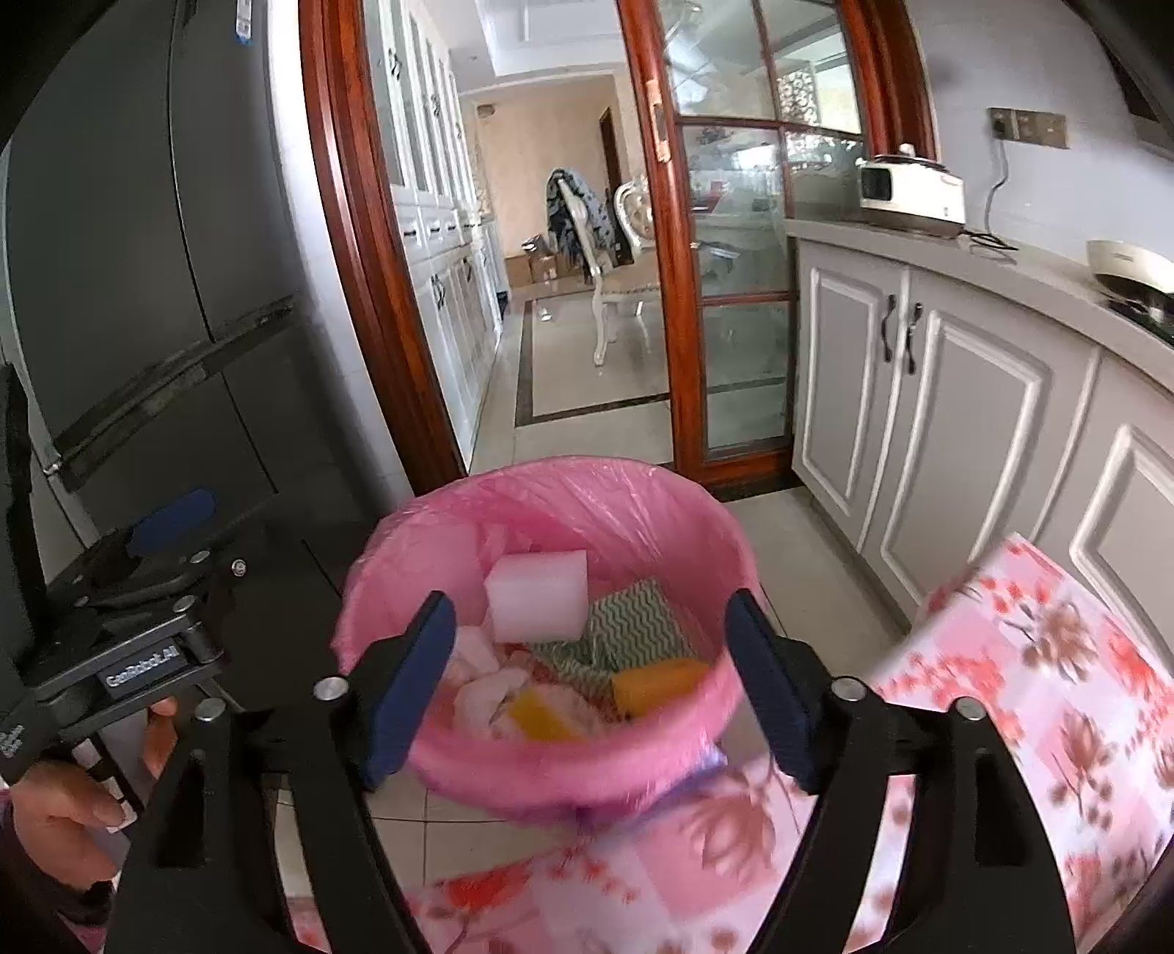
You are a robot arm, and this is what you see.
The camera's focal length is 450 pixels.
<question>To grasp the white foam block, what opening width is needed? Roughly is fine. Tell me briefly.</question>
<answer>The white foam block measures 7 cm across.</answer>
<question>How far is the green zigzag cloth from where the picture was taken? Roughly is fine. Answer in a sentence.</question>
<answer>The distance between the lens and the green zigzag cloth is 32 cm.</answer>
<question>What is the depth value of the yellow sponge? Roughly is fine. Answer in a sentence.</question>
<answer>Relative to the camera, the yellow sponge sits at a depth of 25 cm.</answer>
<question>I'd like to know the distance between the yellow sponge near (x=657, y=679) and the white foam block near (x=538, y=595). Roughly is fine. Answer in a sentence.</question>
<answer>The yellow sponge and the white foam block are 11 cm apart.</answer>
